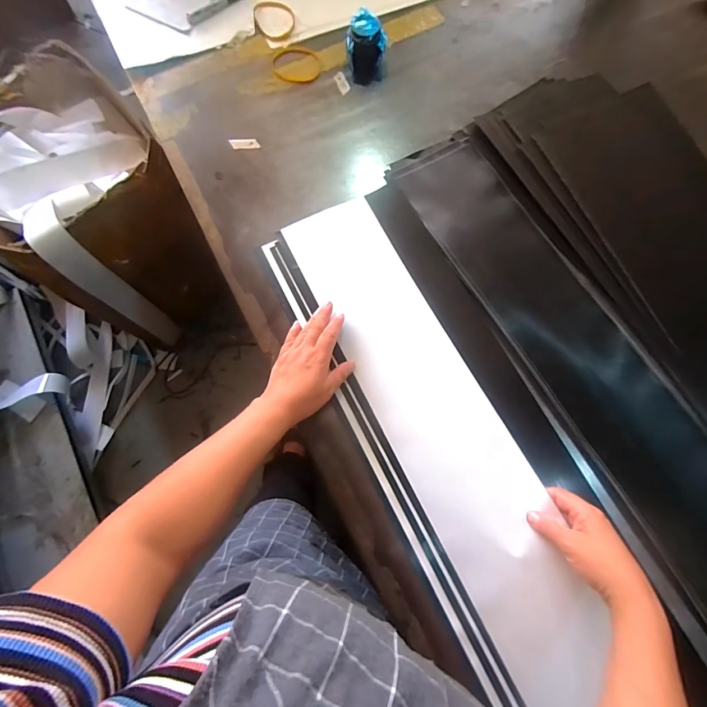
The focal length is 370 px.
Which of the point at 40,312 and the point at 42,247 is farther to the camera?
the point at 40,312

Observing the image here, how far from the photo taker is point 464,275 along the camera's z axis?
53.1cm

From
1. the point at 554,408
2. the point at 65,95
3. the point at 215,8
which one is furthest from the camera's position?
the point at 65,95

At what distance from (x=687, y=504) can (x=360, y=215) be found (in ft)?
1.936

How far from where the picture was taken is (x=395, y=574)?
45.1 cm

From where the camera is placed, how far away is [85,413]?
1306 millimetres

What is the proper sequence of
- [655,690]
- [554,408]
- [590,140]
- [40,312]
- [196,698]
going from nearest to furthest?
[196,698] < [655,690] < [554,408] < [590,140] < [40,312]

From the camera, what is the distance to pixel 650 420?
1.608 ft

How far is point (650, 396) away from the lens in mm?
495

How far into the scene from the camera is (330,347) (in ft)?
1.544

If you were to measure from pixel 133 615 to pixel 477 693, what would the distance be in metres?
0.375

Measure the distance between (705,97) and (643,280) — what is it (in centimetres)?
35.4

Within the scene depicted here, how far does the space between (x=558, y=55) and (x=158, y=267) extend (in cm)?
101.9

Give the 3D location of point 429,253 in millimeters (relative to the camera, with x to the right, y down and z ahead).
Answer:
(113, -148, 543)

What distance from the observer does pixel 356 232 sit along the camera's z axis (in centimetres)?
55.4

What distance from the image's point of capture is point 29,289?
42.63 inches

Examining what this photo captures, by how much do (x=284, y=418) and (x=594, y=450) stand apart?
1.335 feet

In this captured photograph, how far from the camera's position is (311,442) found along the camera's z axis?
48.3 cm

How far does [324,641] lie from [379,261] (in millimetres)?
454

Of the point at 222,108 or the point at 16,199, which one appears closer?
the point at 222,108

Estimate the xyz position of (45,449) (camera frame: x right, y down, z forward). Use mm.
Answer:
(-1041, 324, 1235)

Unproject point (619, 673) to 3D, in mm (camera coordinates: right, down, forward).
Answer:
(231, 278, 317)

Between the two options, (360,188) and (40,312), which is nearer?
(360,188)
